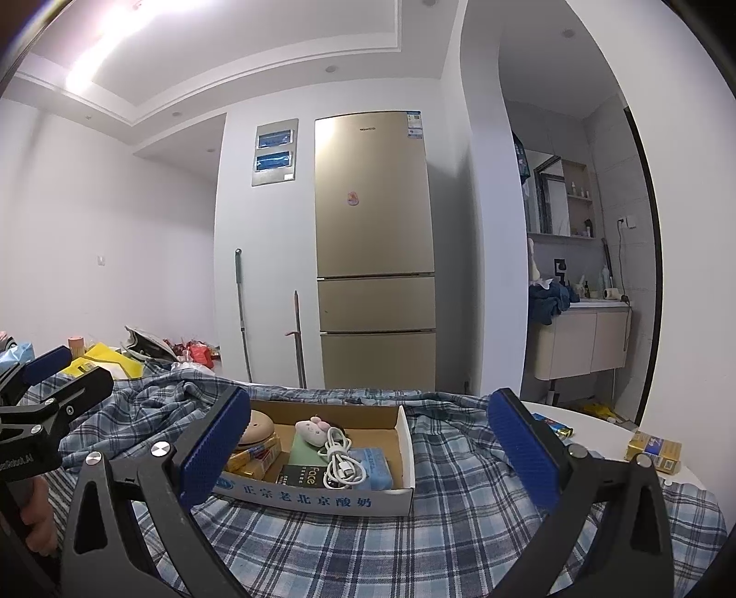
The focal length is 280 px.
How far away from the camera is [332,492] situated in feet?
0.694

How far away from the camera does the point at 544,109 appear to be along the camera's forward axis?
146.9cm

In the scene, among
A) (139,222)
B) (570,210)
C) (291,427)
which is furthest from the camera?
(139,222)

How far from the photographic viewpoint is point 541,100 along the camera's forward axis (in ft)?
4.529

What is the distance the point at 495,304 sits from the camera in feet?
4.155

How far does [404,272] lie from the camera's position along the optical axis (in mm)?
1228

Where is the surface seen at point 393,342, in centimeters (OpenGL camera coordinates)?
(12.2, -16.0, -125.9)

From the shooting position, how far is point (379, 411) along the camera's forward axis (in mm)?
392

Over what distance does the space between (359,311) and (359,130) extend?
0.873 meters

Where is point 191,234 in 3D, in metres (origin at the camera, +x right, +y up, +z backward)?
(-2.194, 0.913, -2.971)

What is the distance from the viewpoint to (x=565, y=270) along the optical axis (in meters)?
1.468

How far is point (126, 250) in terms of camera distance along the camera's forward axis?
81.29 inches

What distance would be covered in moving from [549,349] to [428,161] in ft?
4.461

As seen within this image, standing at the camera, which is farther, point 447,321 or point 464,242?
point 447,321

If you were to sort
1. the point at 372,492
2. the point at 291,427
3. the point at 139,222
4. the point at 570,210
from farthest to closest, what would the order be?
the point at 139,222, the point at 570,210, the point at 291,427, the point at 372,492

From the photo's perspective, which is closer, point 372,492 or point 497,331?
point 372,492

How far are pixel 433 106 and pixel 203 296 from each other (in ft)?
10.818

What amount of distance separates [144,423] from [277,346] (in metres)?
1.567

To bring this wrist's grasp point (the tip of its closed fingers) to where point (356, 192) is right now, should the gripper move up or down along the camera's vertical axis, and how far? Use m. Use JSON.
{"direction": "up", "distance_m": 0.554}

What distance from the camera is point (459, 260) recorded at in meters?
1.676

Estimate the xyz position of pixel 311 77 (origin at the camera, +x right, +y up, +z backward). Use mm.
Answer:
(-407, 1695, -1547)

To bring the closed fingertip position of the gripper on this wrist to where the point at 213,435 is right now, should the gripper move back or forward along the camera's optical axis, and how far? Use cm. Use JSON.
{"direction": "back", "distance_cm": 5.2}

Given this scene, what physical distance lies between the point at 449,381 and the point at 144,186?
3.467m

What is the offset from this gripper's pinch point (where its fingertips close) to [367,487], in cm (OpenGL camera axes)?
(0.0, -14.0, -10.7)

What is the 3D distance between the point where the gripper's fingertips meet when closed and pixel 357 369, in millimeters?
1187

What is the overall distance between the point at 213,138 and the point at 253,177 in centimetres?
109.3
